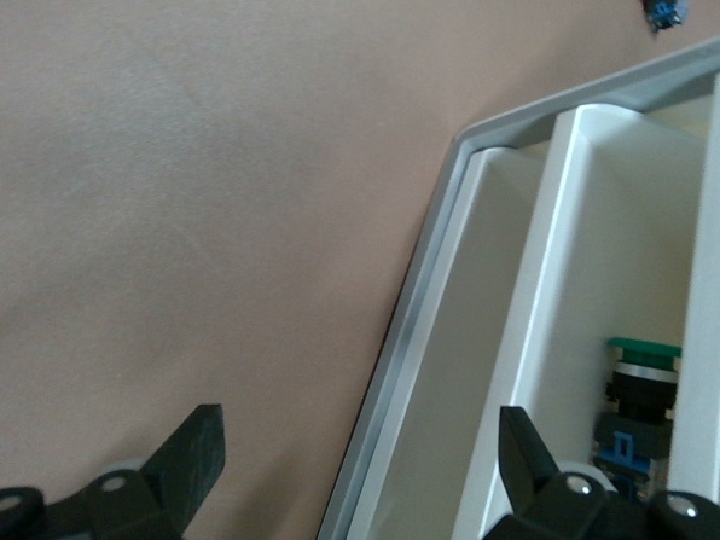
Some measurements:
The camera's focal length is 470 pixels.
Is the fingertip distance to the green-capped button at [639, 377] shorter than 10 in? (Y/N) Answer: Y
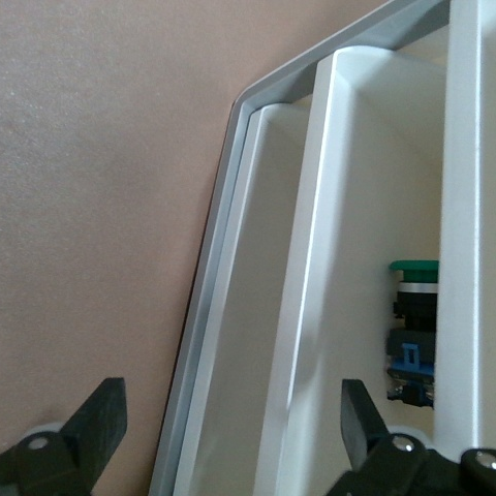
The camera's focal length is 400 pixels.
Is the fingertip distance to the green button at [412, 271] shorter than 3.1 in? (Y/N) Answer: N
